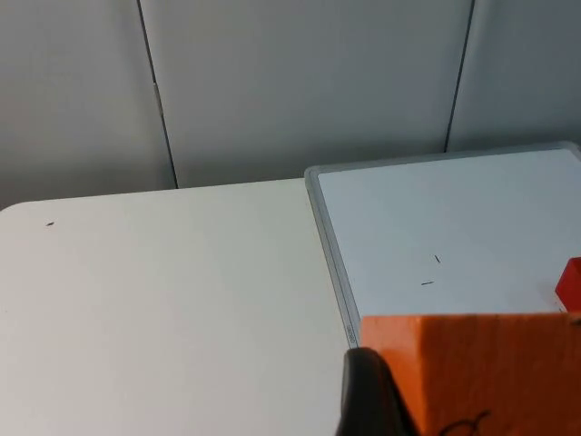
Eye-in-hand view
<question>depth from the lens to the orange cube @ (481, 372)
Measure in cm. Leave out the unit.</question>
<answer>9.7</answer>
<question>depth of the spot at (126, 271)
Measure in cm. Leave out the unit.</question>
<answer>65.6</answer>
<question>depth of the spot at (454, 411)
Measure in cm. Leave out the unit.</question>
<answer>9.6</answer>
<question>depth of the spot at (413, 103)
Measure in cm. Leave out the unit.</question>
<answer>77.8</answer>
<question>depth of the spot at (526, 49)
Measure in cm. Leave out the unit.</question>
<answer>73.9</answer>
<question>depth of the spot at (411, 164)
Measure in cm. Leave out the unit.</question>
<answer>79.0</answer>
